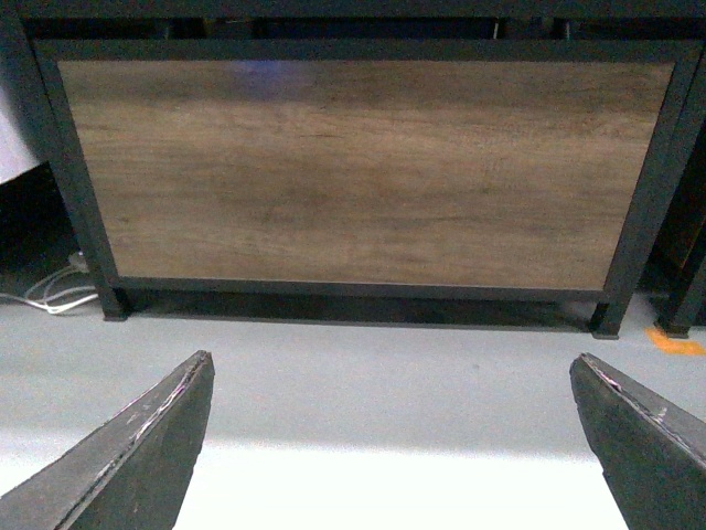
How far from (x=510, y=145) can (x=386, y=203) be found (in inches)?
8.50

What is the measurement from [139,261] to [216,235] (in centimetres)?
17.4

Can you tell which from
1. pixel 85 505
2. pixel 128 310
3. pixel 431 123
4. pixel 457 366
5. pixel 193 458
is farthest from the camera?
pixel 128 310

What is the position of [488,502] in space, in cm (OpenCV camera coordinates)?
(18.4, 31.8, 59.4)

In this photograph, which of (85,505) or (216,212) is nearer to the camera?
(85,505)

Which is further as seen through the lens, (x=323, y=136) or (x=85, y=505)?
(x=323, y=136)

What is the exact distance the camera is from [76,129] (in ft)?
2.336

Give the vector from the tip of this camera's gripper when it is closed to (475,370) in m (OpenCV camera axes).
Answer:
(0.218, 0.162, 0.704)

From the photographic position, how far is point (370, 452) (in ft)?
2.200

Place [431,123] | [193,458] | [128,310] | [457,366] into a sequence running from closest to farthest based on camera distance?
[193,458], [431,123], [457,366], [128,310]

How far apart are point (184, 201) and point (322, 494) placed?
1.723 feet

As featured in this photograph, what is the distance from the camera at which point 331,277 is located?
2.741 ft

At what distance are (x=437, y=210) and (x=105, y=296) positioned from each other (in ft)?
2.261

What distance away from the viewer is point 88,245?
831 mm

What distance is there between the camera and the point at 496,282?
32.28 inches

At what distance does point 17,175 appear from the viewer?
2.500 ft

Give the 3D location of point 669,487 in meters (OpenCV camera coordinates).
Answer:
(0.053, 0.037, 0.073)

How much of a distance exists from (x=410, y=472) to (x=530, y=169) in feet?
1.653

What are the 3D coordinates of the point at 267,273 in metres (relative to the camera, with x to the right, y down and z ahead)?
(-0.162, 0.006, 0.837)

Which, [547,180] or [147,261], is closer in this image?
[547,180]

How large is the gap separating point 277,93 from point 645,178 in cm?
60.2

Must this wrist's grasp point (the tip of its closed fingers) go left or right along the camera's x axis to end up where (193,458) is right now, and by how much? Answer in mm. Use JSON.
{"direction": "left", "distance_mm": 41}

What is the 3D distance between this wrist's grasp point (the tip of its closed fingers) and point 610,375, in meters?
0.046

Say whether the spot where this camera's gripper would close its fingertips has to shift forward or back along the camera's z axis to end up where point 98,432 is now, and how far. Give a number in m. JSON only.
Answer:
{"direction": "back", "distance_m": 0.029}

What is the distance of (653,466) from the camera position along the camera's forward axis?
0.250 ft

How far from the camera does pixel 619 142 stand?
679 mm

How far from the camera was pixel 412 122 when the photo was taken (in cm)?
67.5
